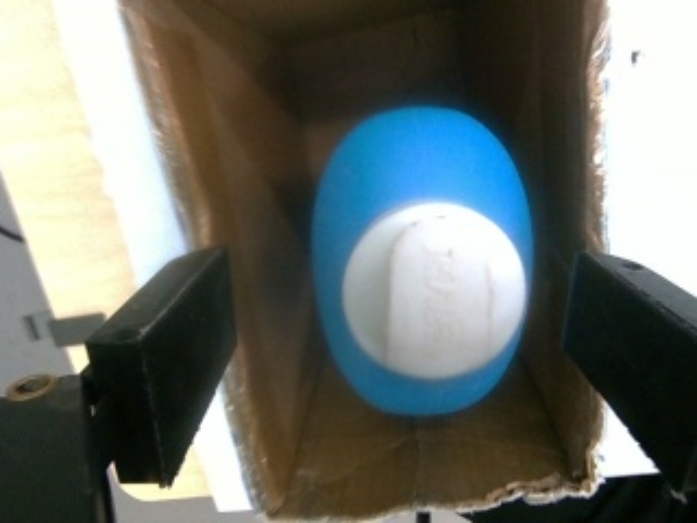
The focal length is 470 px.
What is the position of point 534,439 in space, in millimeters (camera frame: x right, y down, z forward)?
(56, 53, 141)

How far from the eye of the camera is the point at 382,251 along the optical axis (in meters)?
0.067

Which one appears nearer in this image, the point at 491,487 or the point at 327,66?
the point at 491,487

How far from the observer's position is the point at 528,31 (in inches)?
5.19

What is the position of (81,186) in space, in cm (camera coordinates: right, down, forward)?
(-17.4, -4.9, 30.9)

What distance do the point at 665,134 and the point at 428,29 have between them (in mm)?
138

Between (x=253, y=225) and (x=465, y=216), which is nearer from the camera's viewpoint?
(x=465, y=216)

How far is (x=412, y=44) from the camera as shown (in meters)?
0.244

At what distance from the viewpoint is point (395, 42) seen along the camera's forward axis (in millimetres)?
244

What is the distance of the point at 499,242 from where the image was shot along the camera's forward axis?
66mm

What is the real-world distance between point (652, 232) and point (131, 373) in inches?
11.18

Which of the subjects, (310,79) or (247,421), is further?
(310,79)

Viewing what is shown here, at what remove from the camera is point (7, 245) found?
41.20 inches

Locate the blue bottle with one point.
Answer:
(421,197)

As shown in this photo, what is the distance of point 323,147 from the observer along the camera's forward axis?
0.264 m

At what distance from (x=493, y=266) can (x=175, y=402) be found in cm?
5.3

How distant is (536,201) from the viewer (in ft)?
0.452

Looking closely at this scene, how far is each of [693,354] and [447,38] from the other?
217 millimetres
